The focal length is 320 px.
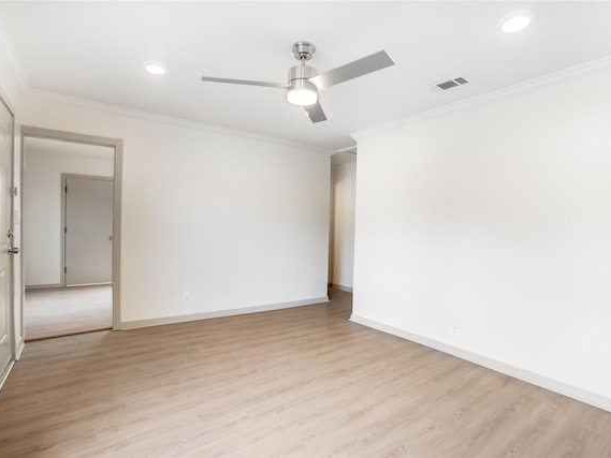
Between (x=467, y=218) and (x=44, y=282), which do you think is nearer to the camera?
(x=467, y=218)

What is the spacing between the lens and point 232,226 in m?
4.43

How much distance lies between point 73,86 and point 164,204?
1.48 metres

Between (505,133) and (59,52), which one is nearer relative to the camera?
(59,52)

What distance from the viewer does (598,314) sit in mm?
2397

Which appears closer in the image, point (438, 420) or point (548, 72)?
point (438, 420)

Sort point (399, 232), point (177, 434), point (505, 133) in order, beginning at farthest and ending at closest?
point (399, 232) > point (505, 133) > point (177, 434)

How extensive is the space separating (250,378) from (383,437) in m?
1.15

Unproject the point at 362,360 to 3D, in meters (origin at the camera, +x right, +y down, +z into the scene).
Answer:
(0.54, 1.26, 3.03)

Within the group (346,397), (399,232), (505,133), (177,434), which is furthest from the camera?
(399,232)

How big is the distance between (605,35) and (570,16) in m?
0.42

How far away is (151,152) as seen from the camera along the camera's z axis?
12.5ft

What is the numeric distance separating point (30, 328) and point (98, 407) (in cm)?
229

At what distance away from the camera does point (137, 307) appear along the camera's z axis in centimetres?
374

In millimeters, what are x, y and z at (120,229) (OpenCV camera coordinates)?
(-2151, 0, 3631)

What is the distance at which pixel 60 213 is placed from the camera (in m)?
5.82

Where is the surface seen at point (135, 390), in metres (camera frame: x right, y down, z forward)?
(-1.28, 1.22, 2.36)

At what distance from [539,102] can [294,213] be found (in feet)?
10.7

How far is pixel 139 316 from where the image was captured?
3.75m

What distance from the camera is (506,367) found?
285 cm

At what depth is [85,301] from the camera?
4.86 metres

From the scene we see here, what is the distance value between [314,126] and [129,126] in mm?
2208

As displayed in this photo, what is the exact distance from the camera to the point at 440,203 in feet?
11.2
